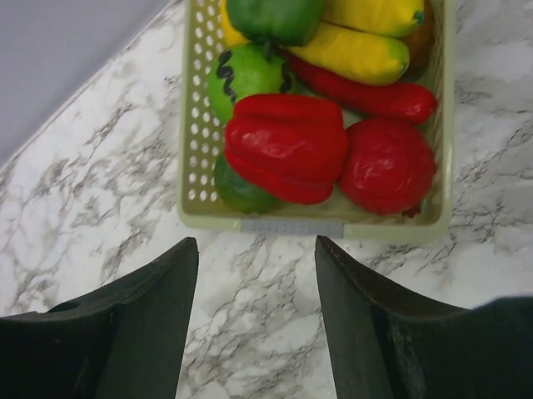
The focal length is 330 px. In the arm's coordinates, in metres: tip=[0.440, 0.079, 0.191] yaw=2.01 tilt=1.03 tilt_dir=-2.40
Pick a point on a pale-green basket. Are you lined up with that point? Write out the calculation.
Pale-green basket: at (291, 227)
Where the gripper would land if lowered vertically: (345, 235)
Error right in the picture ≈ -0.019 m
Error up in the picture ≈ 0.008 m
Picture right, in the arm's axes = (cos(yaw), sin(yaw)) = (cos(2.01), sin(2.01)) = (-0.425, 0.905)
Picture up, in the arm's axes = (-sin(yaw), cos(yaw)) = (-0.905, -0.425)
Move = error right · picture right + error up · picture up = -0.019 · (-0.425, 0.905) + 0.008 · (-0.905, -0.425) = (0.001, -0.021) m
Target = tip + move = (0.440, 0.079) + (0.001, -0.021) = (0.441, 0.058) m
Distance to move = √(0.001² + (-0.021)²) = 0.021 m
Lined up (within 0.02 m)? 0.021 ≥ 0.02, so no
